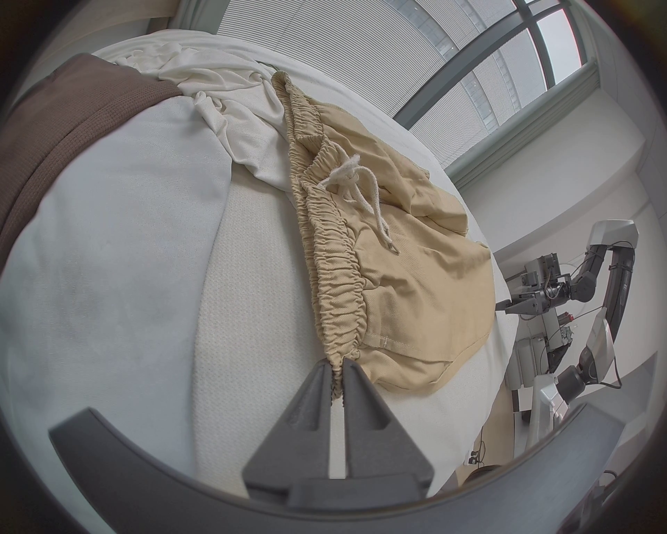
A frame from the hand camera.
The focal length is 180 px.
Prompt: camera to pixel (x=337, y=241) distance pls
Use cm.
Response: 10.8

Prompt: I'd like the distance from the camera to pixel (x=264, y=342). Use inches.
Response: 3.5

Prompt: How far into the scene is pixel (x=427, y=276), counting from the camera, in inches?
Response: 7.5

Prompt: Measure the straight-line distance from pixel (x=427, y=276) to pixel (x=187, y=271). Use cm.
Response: 21.4

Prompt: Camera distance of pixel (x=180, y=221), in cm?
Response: 7.9

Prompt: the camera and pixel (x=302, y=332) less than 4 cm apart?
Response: No.

